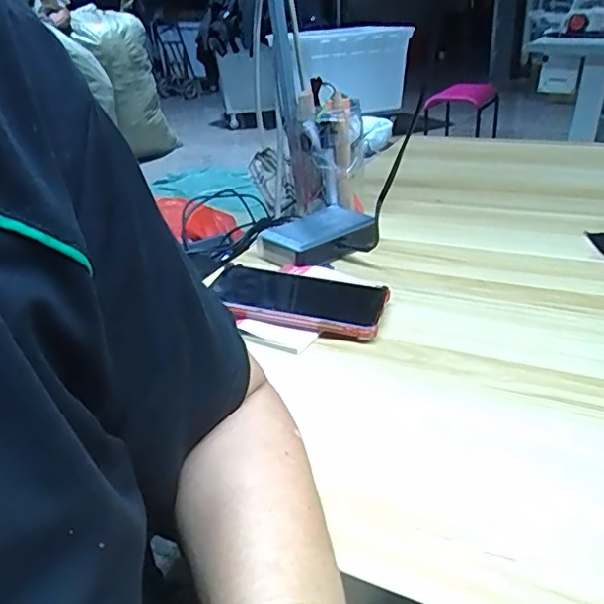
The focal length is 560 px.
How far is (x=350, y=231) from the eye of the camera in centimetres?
64.0

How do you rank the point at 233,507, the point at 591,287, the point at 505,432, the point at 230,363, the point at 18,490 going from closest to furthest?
the point at 18,490 → the point at 233,507 → the point at 230,363 → the point at 505,432 → the point at 591,287

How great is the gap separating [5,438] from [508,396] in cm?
35.1

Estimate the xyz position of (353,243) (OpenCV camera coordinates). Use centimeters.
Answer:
(5.7, -6.5, 62.7)

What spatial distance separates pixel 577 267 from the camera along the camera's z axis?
1.904ft

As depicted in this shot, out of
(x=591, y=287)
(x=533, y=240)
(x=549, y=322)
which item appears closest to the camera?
(x=549, y=322)

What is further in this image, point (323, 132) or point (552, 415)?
point (323, 132)

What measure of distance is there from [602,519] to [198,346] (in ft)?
0.80

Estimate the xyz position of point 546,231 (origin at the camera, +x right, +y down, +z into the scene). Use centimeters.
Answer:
(29.4, -8.5, 68.1)

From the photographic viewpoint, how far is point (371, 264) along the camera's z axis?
2.086 feet

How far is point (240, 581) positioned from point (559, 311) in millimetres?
407

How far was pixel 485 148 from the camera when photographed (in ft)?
3.34

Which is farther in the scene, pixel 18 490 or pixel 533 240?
pixel 533 240

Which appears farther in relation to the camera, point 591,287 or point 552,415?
point 591,287

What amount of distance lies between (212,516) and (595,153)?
92.4cm

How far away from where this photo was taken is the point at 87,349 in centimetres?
18.6

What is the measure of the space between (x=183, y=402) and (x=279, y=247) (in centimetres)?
39.2

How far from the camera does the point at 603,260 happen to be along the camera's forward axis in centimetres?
59.8

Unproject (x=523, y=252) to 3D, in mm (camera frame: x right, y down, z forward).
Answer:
(248, -56, 632)

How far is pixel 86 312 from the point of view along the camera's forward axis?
185 millimetres

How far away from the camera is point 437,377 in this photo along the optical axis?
17.45 inches

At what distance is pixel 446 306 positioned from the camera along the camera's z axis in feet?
1.77
